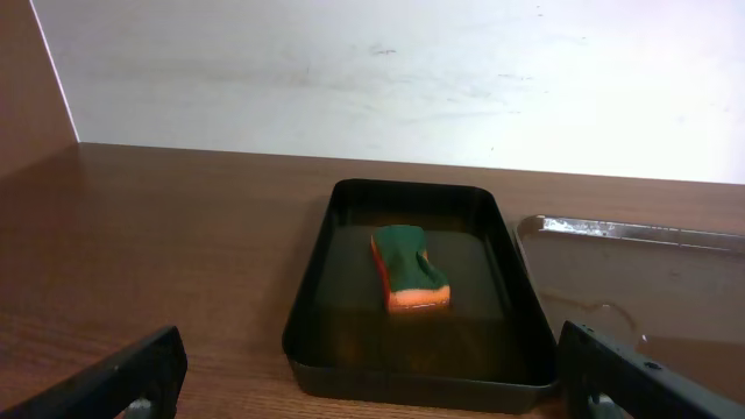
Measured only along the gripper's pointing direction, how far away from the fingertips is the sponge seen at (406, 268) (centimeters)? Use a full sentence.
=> Depth-wise, along the approach, the sponge seen at (406, 268) lies in front of the fingers by 21 cm.
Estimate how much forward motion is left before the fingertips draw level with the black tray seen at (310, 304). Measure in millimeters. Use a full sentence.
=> Measured along the approach axis, the fingertips are short of the black tray seen at (310, 304) by 190 mm.
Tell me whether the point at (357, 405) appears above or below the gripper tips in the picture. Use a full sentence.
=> The point at (357, 405) appears below the gripper tips in the picture.
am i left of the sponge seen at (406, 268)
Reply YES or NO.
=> YES.
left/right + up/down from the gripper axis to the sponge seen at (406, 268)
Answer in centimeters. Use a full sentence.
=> The alignment correction needed for the sponge seen at (406, 268) in the gripper frame is 3 cm right and 13 cm down.
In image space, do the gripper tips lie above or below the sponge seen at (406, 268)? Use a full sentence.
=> The gripper tips appear below the sponge seen at (406, 268) in the photo.
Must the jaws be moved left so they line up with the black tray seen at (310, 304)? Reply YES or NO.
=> YES.
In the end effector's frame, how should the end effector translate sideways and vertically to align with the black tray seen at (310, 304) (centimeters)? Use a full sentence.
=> Aligning the claw with the black tray seen at (310, 304) in the end effector's frame takes 6 cm left and 15 cm down.
